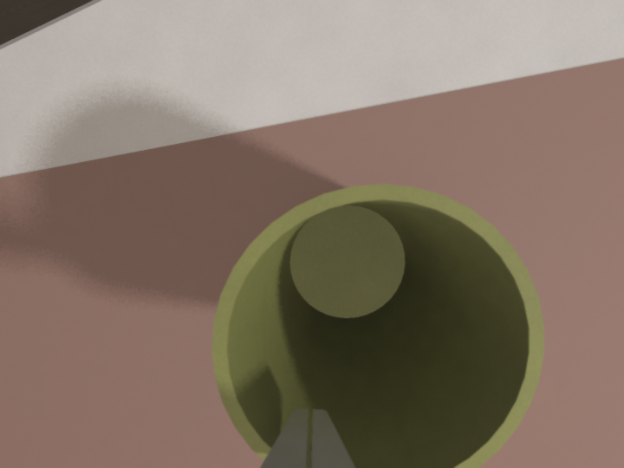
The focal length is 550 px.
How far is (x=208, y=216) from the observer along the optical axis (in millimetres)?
192

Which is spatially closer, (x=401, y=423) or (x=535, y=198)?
(x=401, y=423)

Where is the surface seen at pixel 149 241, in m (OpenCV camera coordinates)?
(-0.057, 0.003, 0.194)

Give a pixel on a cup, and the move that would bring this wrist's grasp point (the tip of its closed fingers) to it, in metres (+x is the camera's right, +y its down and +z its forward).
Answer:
(381, 329), offset (0.023, -0.009, 0.058)

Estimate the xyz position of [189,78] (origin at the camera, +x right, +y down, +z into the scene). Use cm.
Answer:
(-4.1, -5.3, 18.6)

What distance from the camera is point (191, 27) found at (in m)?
0.183

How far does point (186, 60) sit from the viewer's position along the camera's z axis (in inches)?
7.28

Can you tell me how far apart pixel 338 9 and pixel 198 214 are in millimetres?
84

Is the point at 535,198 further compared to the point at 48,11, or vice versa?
the point at 48,11

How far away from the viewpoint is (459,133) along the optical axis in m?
0.189

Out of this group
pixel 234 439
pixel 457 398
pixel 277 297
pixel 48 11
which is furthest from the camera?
pixel 48 11

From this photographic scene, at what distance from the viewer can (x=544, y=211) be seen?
0.193m

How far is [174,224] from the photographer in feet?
0.632

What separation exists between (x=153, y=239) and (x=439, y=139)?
4.15 inches

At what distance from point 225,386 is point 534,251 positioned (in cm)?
13.1

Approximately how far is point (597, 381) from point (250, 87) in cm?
16.5

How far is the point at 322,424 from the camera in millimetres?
113

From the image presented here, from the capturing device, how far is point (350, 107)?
7.39 inches
